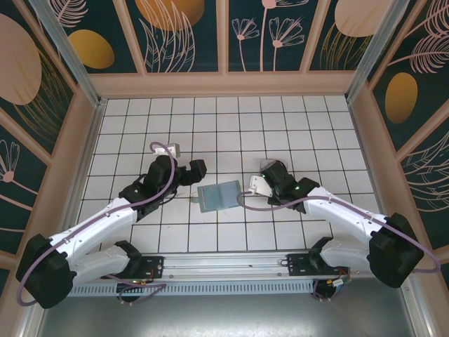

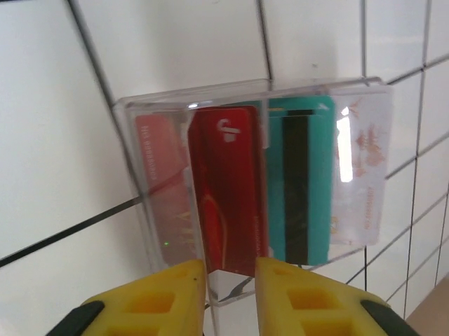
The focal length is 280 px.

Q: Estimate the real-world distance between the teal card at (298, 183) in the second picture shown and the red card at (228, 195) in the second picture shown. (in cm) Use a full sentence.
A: The actual distance between the teal card at (298, 183) in the second picture shown and the red card at (228, 195) in the second picture shown is close to 3.7 cm.
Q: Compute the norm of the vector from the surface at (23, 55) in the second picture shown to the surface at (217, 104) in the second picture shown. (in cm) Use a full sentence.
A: The distance separating the surface at (23, 55) in the second picture shown and the surface at (217, 104) in the second picture shown is roughly 8.0 cm.
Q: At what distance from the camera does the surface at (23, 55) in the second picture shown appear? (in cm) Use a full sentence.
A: The camera sees the surface at (23, 55) in the second picture shown at a depth of 11.0 cm.
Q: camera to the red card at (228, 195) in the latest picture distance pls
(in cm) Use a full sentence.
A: The red card at (228, 195) in the latest picture has a depth from the camera of 13.0 cm.
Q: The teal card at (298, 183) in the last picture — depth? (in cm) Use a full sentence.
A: The distance between the lens and the teal card at (298, 183) in the last picture is 13.9 cm.
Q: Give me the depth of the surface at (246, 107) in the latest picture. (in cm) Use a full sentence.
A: The distance between the lens and the surface at (246, 107) in the latest picture is 11.5 cm.
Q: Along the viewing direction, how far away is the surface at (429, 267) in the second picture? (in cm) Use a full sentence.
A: The distance between the lens and the surface at (429, 267) in the second picture is 44.2 cm.
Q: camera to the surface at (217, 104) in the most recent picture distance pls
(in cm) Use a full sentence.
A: The distance from the camera to the surface at (217, 104) in the most recent picture comes out to 11.8 cm.
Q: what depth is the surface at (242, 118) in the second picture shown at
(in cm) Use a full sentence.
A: The surface at (242, 118) in the second picture shown lies at roughly 11.6 cm from the camera.
